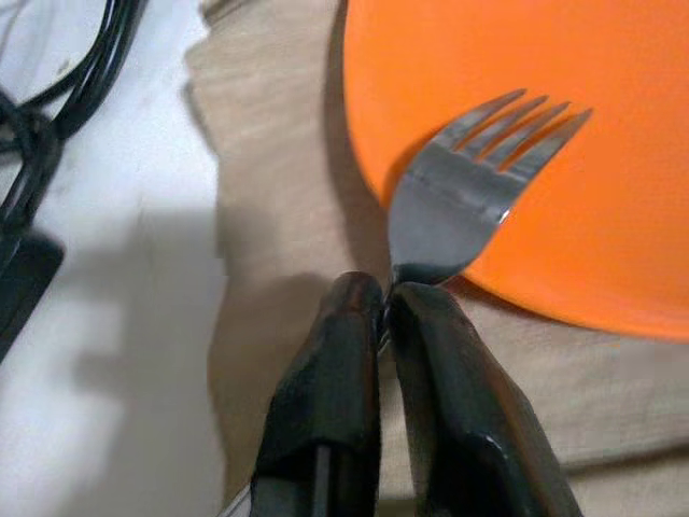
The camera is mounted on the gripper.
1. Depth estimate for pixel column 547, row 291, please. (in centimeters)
about 10.5 centimeters
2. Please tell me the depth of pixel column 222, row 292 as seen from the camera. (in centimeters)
about 16.3 centimeters
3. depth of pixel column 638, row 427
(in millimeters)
about 98 millimeters
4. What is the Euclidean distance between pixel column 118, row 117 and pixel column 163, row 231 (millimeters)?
about 79 millimeters
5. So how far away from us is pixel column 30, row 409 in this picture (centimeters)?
about 18.5 centimeters
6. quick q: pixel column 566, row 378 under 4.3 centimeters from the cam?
no
